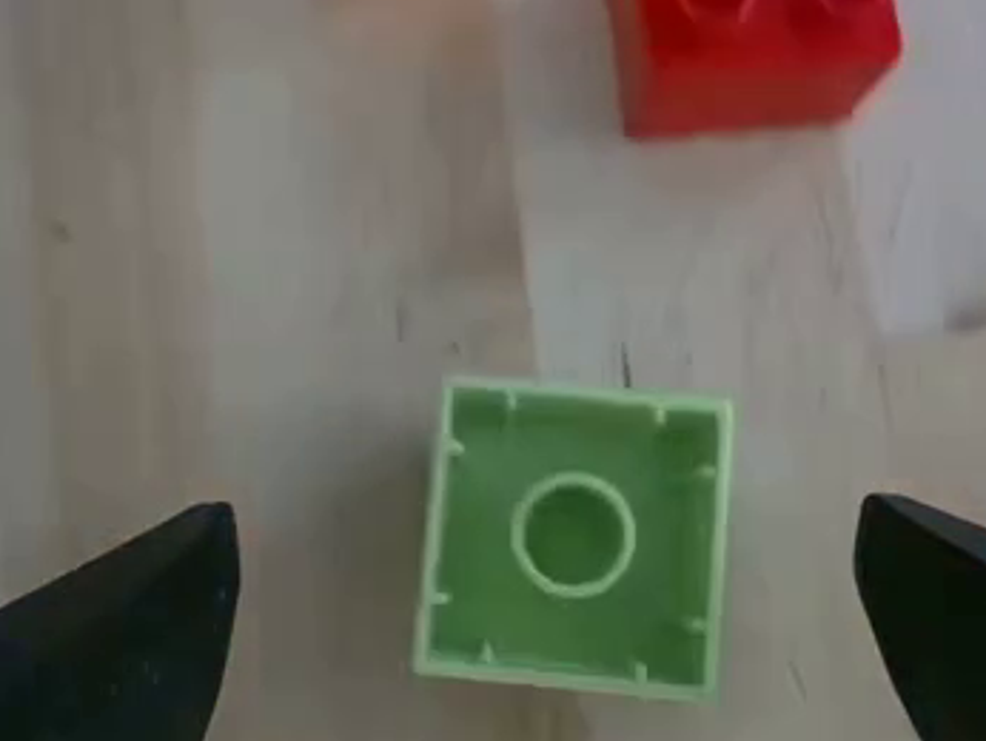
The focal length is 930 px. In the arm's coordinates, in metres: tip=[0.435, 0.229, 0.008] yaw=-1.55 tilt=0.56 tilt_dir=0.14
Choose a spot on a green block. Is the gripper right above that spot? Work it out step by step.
Green block: at (579, 471)
Going straight down, the gripper lands at: (572, 553)
Error right in the picture ≈ 0.001 m
Error up in the picture ≈ 0.009 m
Picture right, in the arm's axes = (cos(yaw), sin(yaw)) = (cos(-1.55), sin(-1.55)) = (0.021, -1.000)
Picture up, in the arm's axes = (-sin(yaw), cos(yaw)) = (1.000, 0.021)
Move = error right * picture right + error up * picture up = 0.001 * (0.021, -1.000) + 0.009 * (1.000, 0.021) = (0.009, -0.001) m
New position = tip + move = (0.435, 0.229) + (0.009, -0.001) = (0.444, 0.228) m
Length of the move = sqrt(0.009^2 + (-0.001)^2) = 0.009 m
Lined up (within 0.02 m)? 0.009 < 0.02, so yes
